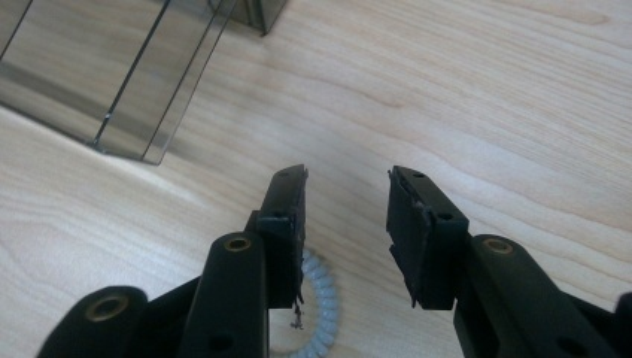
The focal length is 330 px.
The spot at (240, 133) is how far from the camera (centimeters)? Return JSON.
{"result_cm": 15.7}
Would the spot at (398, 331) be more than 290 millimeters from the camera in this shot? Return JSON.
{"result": false}
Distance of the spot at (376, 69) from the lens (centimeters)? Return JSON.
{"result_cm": 16.6}
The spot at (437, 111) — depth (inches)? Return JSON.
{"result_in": 6.4}
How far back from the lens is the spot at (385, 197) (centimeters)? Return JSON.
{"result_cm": 15.3}
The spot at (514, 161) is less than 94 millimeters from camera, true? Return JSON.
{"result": false}
